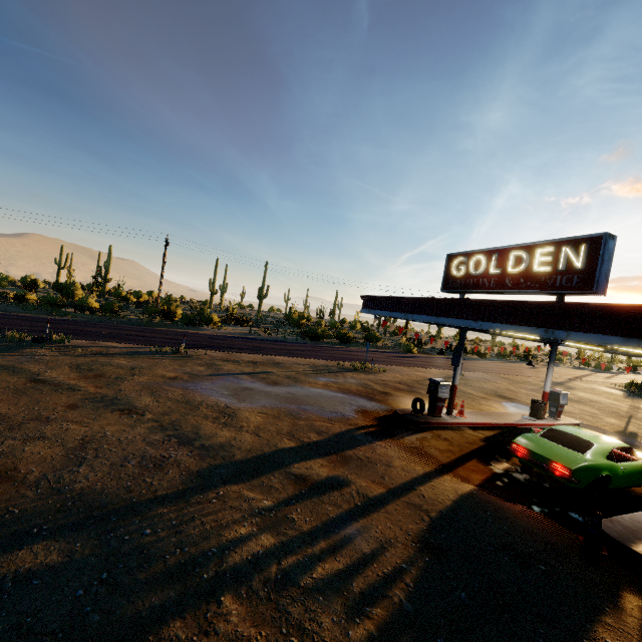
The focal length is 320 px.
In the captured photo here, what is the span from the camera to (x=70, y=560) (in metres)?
4.36

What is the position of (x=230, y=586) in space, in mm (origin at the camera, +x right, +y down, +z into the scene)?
(-1226, 3584, 4336)

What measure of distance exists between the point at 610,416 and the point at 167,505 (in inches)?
1012

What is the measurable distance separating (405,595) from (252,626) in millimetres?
2213

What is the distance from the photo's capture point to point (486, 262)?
11.2 metres

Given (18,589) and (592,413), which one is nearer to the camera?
(18,589)

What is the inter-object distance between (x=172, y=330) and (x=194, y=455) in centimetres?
2156

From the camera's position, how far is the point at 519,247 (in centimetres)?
1016

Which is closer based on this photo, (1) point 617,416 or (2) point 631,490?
(2) point 631,490

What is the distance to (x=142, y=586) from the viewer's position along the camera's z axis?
4.16 m

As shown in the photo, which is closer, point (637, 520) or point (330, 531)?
point (330, 531)

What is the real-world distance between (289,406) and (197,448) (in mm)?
4708

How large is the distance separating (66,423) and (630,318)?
12.7 meters

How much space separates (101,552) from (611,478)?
450 inches

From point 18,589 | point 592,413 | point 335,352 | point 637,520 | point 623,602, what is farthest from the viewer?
point 335,352

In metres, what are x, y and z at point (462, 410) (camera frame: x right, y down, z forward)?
(6.23, 3.94, 14.09)

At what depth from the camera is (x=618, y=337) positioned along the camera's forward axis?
19.4 feet

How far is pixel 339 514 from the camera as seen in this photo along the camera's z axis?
6215 millimetres

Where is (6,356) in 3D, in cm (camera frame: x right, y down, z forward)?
(-1280, 145, 1307)

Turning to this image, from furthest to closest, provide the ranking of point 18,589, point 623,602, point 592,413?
point 592,413
point 623,602
point 18,589

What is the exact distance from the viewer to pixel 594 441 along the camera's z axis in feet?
29.3

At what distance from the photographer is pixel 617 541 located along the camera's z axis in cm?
643

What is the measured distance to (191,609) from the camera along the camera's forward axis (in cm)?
396
